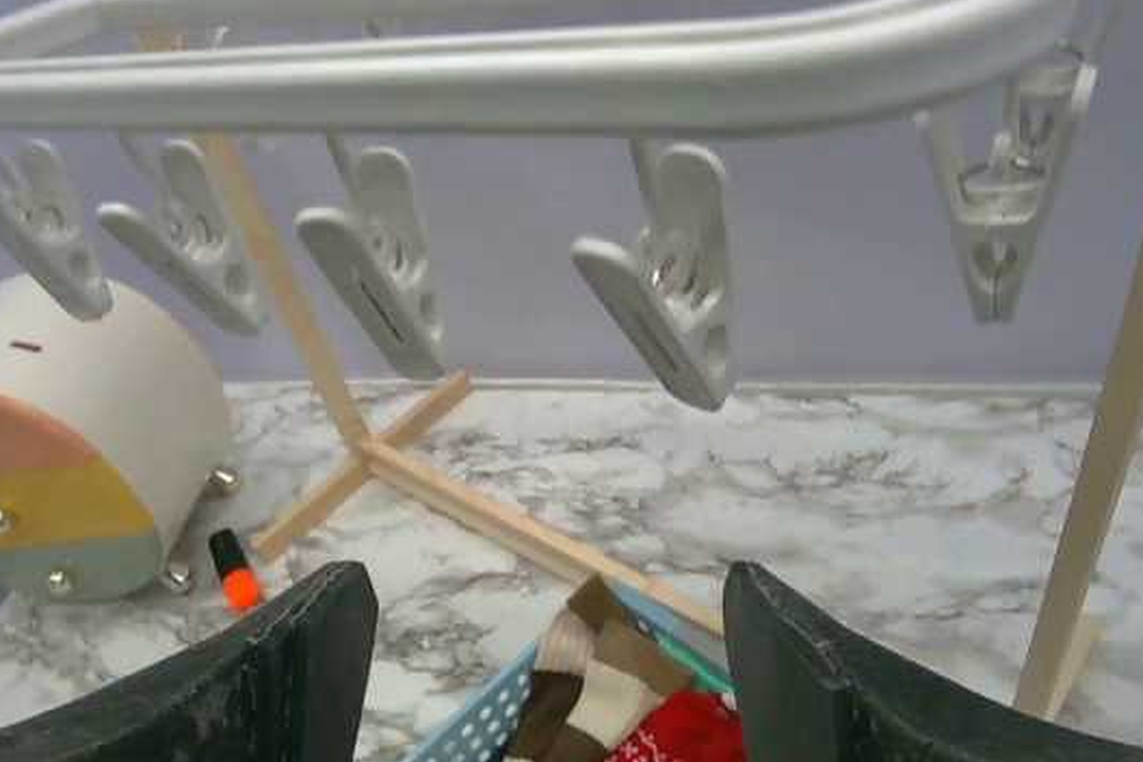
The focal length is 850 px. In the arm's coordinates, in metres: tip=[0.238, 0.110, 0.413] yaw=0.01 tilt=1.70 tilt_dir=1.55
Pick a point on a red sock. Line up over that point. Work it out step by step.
Red sock: at (682, 750)
Spot straight below the gripper: below the image
Gap right in the image ≈ -0.005 m
Gap up in the image ≈ 0.160 m
Image right, in the arm's axes = (cos(yaw), sin(yaw)) = (cos(0.01), sin(0.01)) = (1.000, 0.010)
Image up, in the arm's axes = (-sin(yaw), cos(yaw)) = (-0.010, 1.000)
Move = gap right × image right + gap up × image up = -0.005 × (1.000, 0.010) + 0.160 × (-0.010, 1.000) = (-0.007, 0.160) m
Target = tip + move = (0.238, 0.110) + (-0.007, 0.160) = (0.231, 0.270) m
Length of the move = √((-0.007)² + 0.160²) = 0.160 m
Lined up already (within 0.02 m)? 0.160 ≥ 0.02, so no
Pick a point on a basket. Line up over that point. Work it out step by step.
Basket: at (462, 754)
Spot straight below the gripper: below the image
Gap right in the image ≈ -0.140 m
Gap up in the image ≈ 0.174 m
Image right, in the arm's axes = (cos(yaw), sin(yaw)) = (cos(0.01), sin(0.01)) = (1.000, 0.010)
Image up, in the arm's axes = (-sin(yaw), cos(yaw)) = (-0.010, 1.000)
Move = gap right × image right + gap up × image up = -0.140 × (1.000, 0.010) + 0.174 × (-0.010, 1.000) = (-0.142, 0.173) m
Target = tip + move = (0.238, 0.110) + (-0.142, 0.173) = (0.096, 0.283) m
Length of the move = √((-0.142)² + 0.173²) = 0.224 m
Lined up already (within 0.02 m)? 0.224 ≥ 0.02, so no
